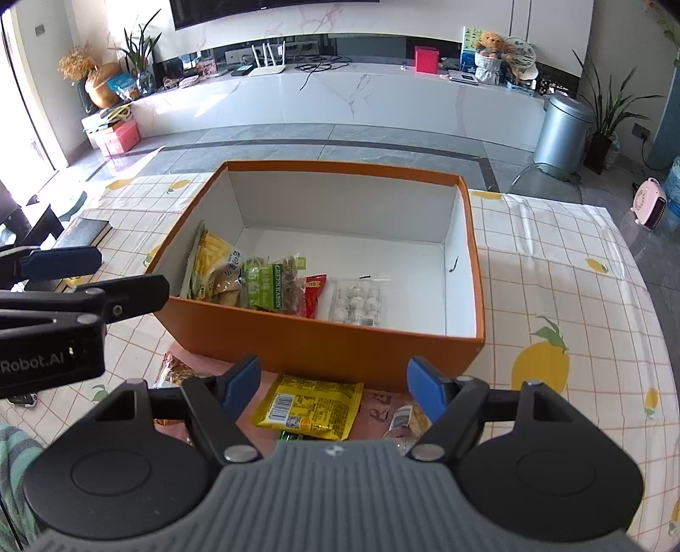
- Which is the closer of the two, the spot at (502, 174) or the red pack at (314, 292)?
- The red pack at (314, 292)
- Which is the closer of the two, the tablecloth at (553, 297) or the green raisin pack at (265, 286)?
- The green raisin pack
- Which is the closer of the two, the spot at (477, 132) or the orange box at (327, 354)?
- The orange box at (327, 354)
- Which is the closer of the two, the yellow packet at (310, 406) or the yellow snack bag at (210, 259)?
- The yellow packet
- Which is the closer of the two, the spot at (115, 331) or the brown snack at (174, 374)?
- The brown snack at (174, 374)
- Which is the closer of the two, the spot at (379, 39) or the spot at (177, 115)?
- The spot at (379, 39)
